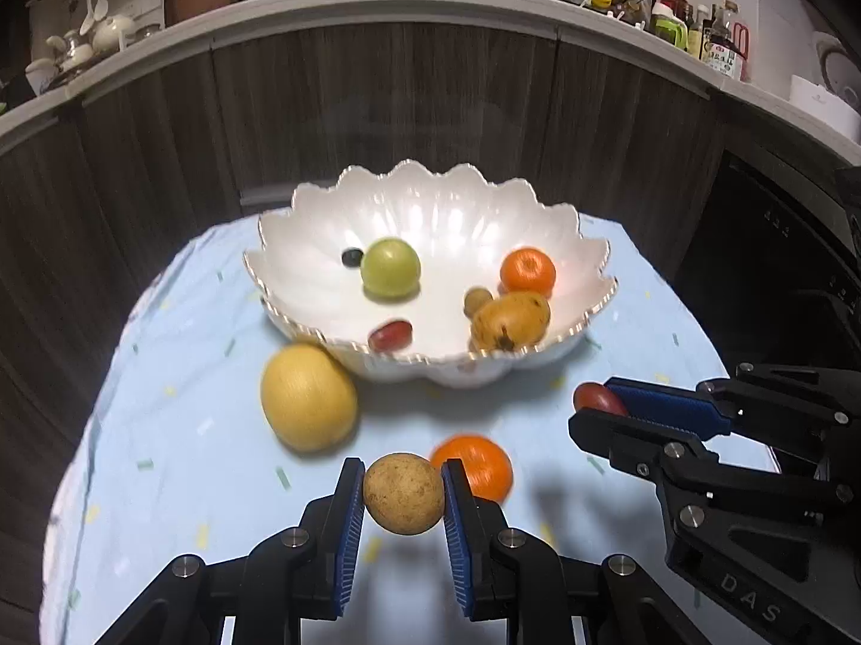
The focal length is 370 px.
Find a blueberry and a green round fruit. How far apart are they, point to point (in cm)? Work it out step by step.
Blueberry: at (351, 257), depth: about 31.8 cm
Green round fruit: at (391, 265), depth: about 26.9 cm
Offset in the image plane: about 4.5 cm
Depth offset = 31.8 - 26.9 = 4.9 cm
Total distance = sqrt(offset in the image plane^2 + depth offset^2) = sqrt(4.5^2 + 4.9^2) = 6.7 cm
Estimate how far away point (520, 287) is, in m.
0.275
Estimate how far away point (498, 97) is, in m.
0.477
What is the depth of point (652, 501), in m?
0.186
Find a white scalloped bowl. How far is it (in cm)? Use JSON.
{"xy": [461, 222], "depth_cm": 35.0}
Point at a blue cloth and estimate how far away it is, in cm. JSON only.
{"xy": [179, 465], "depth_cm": 20.0}
